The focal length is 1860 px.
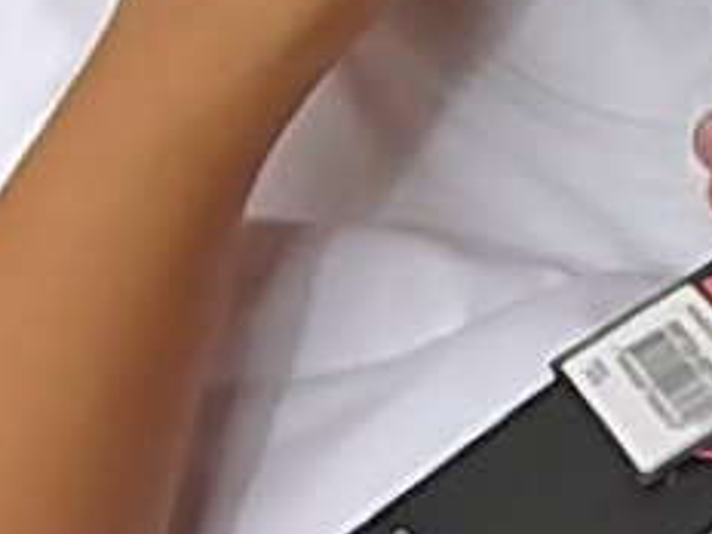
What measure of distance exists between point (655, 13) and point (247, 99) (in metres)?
0.137

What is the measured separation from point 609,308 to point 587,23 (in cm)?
9.0

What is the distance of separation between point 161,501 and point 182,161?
0.066 m

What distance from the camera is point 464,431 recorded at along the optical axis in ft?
1.265

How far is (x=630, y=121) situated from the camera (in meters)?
0.452

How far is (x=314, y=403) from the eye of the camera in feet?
1.311

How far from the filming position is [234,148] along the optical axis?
1.183 feet

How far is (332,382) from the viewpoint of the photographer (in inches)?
15.81

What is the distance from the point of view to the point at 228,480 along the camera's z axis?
395 mm

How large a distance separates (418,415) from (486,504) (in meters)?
0.027

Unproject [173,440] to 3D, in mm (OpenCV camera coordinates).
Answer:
(-35, 34, 362)

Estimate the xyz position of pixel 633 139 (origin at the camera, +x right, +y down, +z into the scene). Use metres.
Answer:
(0.068, -0.031, 0.452)

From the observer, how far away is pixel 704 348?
1.236 feet

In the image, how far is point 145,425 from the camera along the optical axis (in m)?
0.357

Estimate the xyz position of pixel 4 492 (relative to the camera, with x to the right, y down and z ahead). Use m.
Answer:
(-0.064, 0.041, 0.339)

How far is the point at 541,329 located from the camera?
39.4 centimetres
